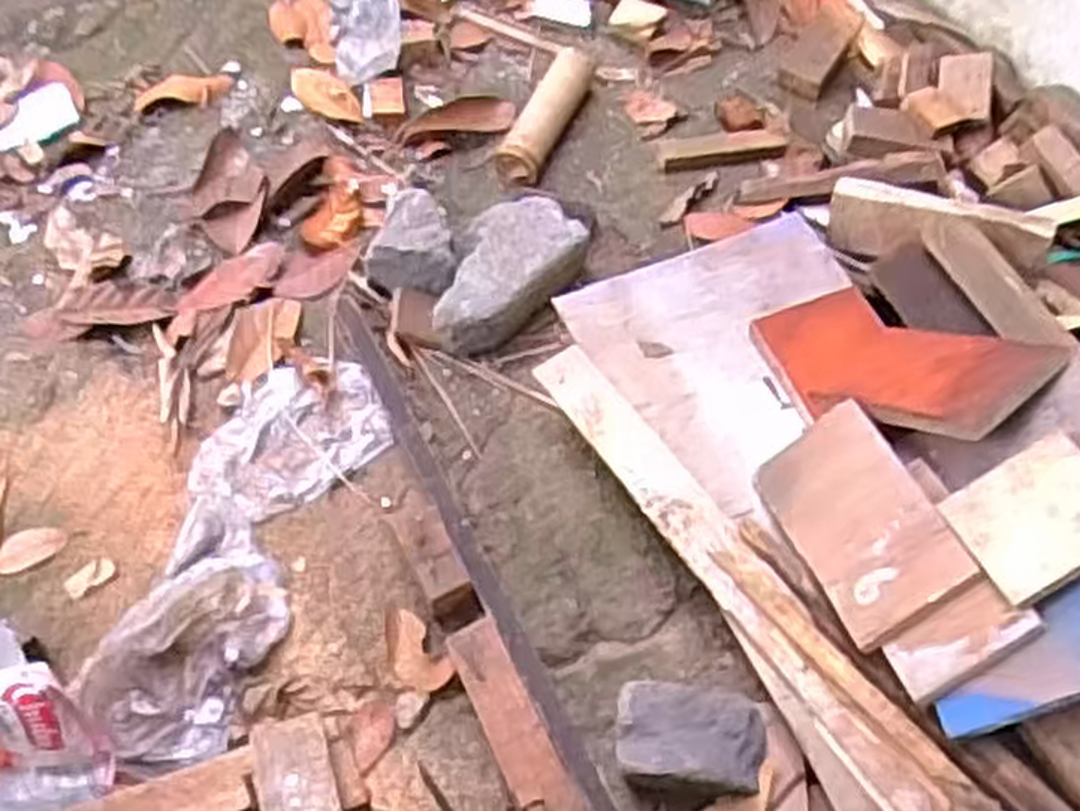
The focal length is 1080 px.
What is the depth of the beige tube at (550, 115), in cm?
123.9
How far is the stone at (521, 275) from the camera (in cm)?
110.6
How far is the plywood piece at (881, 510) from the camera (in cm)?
87.9
